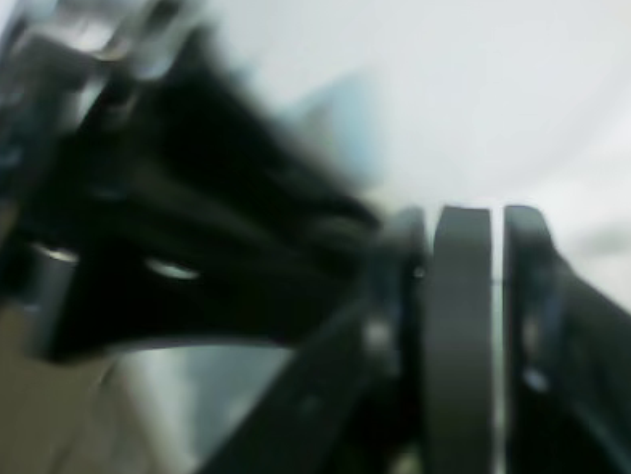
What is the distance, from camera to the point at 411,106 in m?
0.238

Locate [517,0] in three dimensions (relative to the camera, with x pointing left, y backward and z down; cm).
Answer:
(-5.2, -22.3, -6.0)

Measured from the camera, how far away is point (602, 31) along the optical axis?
0.669 ft

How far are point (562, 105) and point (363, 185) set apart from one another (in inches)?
2.38

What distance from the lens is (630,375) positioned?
0.080 meters

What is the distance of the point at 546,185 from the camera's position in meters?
0.205

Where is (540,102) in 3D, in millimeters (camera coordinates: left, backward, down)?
(-55, -212, -33)

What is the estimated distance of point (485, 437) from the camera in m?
0.090

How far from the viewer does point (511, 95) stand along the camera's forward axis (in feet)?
0.713

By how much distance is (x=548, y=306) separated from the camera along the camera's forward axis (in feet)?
0.302

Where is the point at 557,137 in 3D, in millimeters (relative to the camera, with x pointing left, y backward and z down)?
(-58, -206, -24)

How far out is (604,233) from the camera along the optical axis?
0.629 feet

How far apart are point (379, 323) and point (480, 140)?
0.440 ft

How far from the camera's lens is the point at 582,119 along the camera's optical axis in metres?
0.202
